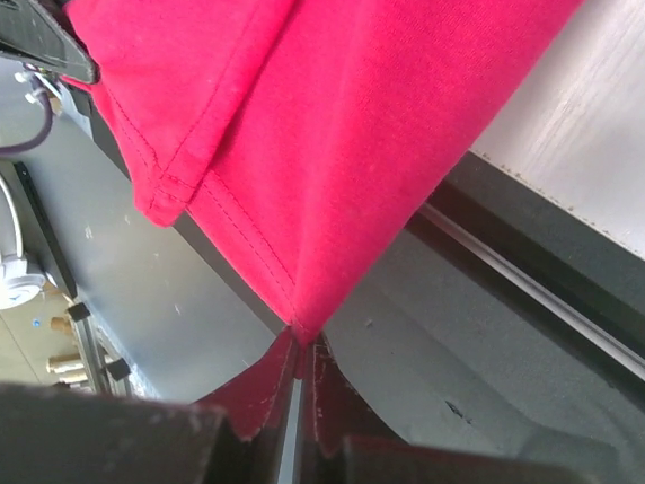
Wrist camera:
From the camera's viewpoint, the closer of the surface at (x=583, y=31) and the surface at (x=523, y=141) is the surface at (x=583, y=31).
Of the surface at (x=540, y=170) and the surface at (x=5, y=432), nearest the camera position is the surface at (x=5, y=432).
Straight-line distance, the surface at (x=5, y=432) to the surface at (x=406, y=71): 12.0 centimetres.
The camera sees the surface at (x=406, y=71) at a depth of 12.4 centimetres.
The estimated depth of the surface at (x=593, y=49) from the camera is 11.3 centimetres.
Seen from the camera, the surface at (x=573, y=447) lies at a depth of 17.5 centimetres.
